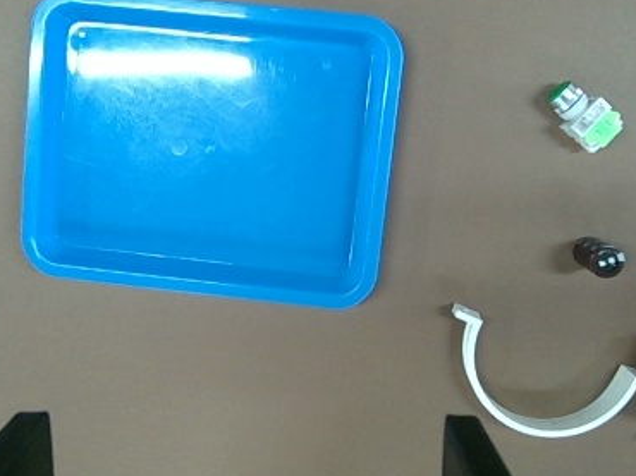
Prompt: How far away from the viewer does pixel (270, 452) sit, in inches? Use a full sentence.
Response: From where the picture was taken, pixel (270, 452) is about 26.6 in away.

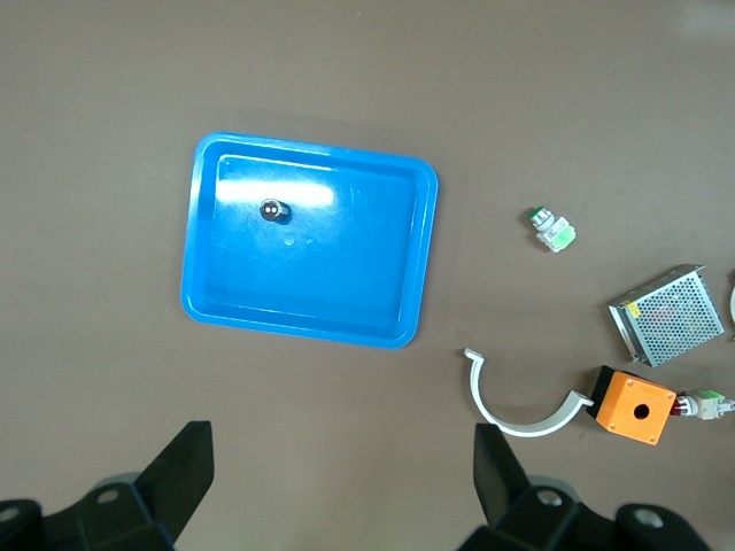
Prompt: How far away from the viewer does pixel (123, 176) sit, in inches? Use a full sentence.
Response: From where the picture was taken, pixel (123, 176) is about 24.9 in away.

